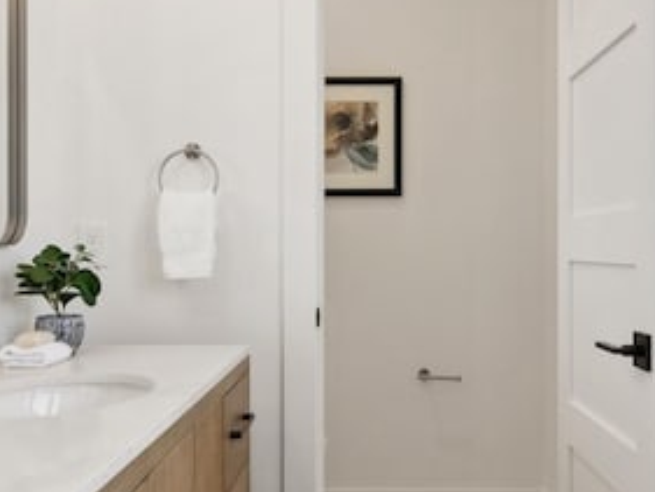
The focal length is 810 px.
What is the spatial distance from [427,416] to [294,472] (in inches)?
41.8

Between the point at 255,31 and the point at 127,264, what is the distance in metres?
0.72

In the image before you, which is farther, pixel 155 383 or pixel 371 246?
pixel 371 246

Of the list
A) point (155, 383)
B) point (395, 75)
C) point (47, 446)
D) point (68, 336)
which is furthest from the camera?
point (395, 75)

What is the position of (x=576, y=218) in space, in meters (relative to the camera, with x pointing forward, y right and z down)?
(1.93, 0.61, -0.07)

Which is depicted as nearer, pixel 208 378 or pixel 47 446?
pixel 47 446

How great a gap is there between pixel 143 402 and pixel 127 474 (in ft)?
0.95

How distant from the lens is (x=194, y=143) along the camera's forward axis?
2184 mm

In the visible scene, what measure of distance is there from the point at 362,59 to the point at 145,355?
1665mm

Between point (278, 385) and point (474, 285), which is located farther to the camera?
point (474, 285)

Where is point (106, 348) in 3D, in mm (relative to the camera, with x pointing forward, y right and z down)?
(2063, -549, 253)

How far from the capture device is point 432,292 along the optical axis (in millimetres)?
3151

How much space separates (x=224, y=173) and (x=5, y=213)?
21.5 inches

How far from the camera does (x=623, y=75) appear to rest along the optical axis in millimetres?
1569

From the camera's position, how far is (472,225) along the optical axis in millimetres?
3121

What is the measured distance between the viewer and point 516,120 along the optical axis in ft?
10.1

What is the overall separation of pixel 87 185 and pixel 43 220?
146 mm

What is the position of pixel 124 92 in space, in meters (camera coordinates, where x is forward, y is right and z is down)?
(2.19, -0.54, -0.42)

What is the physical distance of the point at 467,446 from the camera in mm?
3147

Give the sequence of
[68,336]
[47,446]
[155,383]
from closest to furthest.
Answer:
[47,446]
[155,383]
[68,336]

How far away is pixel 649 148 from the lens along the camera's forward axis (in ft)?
4.61

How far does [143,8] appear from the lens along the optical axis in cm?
217

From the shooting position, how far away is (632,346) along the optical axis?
147 cm
